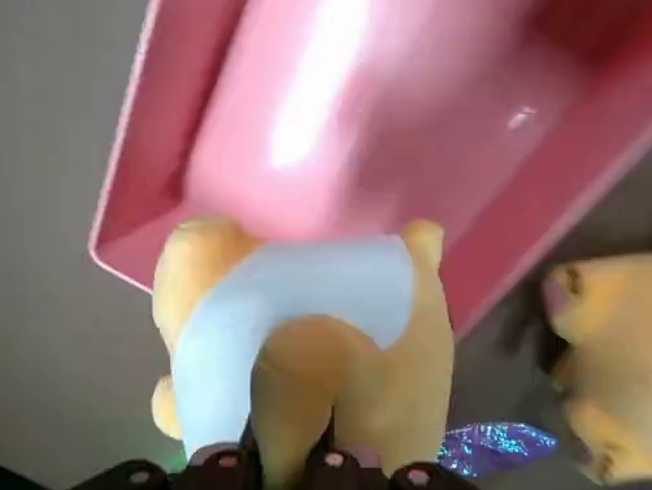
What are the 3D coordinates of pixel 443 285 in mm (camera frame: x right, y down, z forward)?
(86, 30, 370)

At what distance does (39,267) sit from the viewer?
0.510 m

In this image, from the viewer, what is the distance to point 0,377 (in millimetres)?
627

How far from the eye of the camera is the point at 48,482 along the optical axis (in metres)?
0.741

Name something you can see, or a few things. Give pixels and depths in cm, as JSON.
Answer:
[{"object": "doll", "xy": [300, 328], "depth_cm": 13.9}, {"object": "box", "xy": [335, 94], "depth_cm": 35.8}]

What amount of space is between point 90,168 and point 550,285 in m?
0.391

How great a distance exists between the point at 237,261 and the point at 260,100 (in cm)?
23.3

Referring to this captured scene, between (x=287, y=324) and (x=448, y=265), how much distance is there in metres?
0.258

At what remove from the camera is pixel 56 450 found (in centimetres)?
68.6

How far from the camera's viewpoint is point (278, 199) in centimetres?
41.1

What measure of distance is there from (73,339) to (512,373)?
1.518 feet

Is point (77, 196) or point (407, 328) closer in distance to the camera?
point (407, 328)

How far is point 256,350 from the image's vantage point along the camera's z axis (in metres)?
0.144

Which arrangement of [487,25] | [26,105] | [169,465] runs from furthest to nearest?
[169,465], [26,105], [487,25]

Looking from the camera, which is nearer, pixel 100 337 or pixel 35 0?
pixel 35 0

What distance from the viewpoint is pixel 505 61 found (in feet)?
1.064

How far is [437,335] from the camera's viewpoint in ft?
0.525

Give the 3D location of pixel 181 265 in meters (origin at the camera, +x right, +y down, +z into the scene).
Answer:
(-0.048, 0.007, 0.167)
